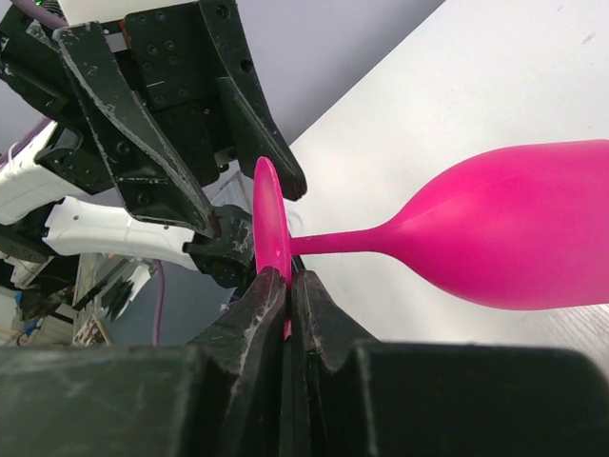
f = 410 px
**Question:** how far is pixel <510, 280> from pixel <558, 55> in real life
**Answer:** 0.445 m

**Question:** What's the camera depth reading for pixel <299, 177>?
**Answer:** 0.199 m

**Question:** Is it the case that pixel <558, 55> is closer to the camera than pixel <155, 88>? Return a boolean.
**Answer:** false

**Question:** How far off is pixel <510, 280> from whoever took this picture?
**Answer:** 0.163 m

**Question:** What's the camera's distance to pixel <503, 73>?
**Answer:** 0.519 m

